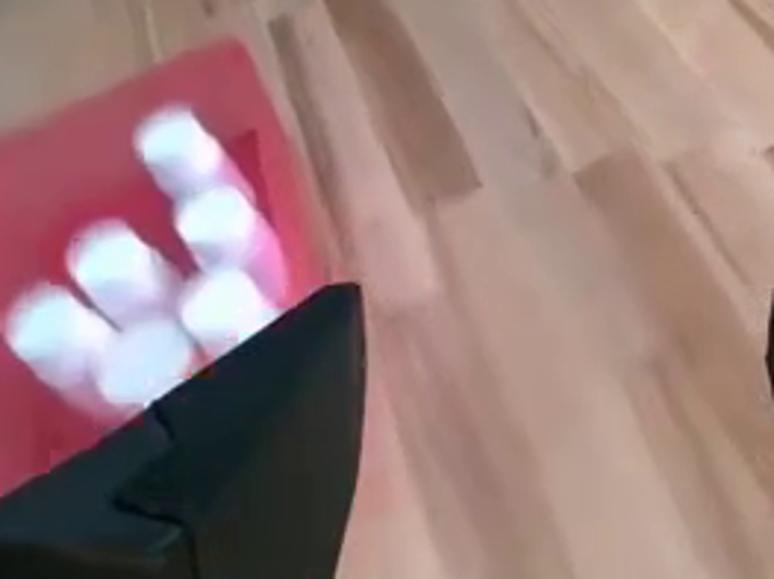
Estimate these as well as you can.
- Measure the width of the white cap at [57, 333] from the image. [cm] Just the number.
= 3.5
- The red tray or the bottle at [228, 307]: which one is nearer the camera?
= bottle
